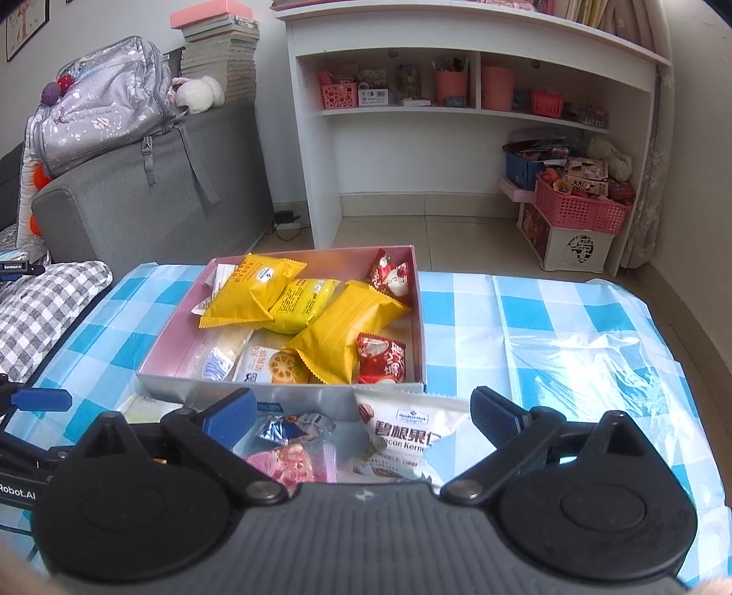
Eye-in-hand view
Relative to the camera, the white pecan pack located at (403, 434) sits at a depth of 19.4 centimetres.
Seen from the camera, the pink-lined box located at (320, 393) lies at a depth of 23.6 centimetres.
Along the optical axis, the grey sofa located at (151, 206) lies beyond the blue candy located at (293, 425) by 34.9 centimetres.
